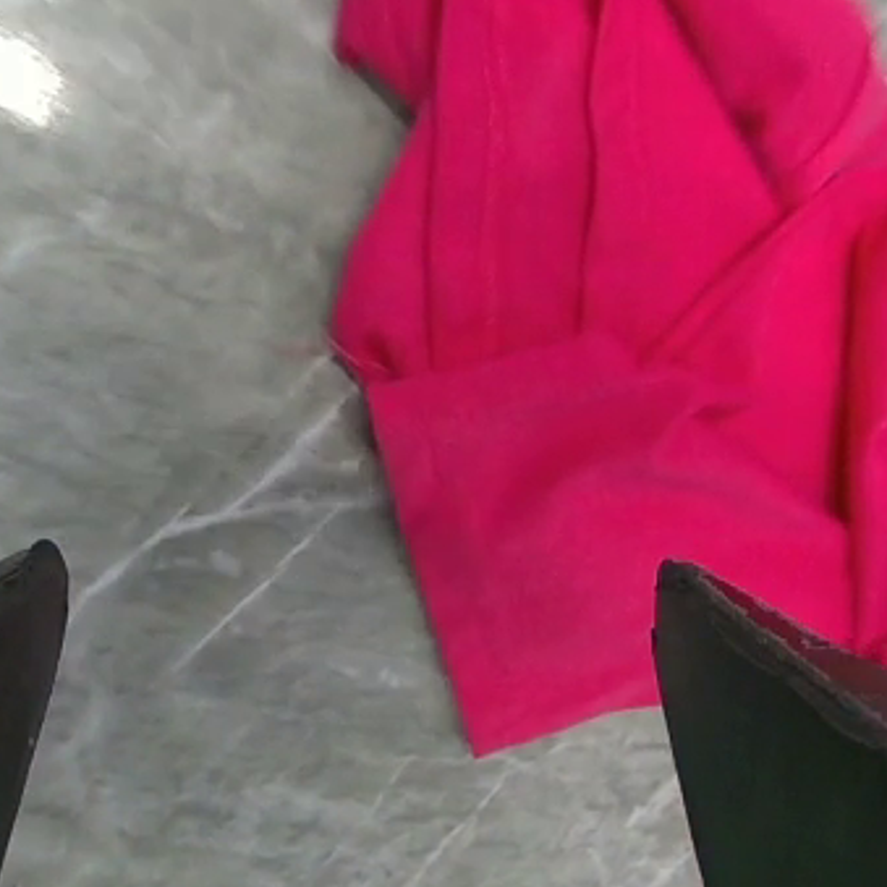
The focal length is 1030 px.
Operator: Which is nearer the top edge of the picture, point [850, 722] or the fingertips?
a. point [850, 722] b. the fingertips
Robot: b.
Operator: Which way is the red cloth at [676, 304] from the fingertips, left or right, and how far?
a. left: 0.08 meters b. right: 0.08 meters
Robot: b.
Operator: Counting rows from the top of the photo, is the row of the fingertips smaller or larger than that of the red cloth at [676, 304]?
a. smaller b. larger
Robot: b.
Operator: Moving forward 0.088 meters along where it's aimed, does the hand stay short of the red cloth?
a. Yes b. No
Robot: a.
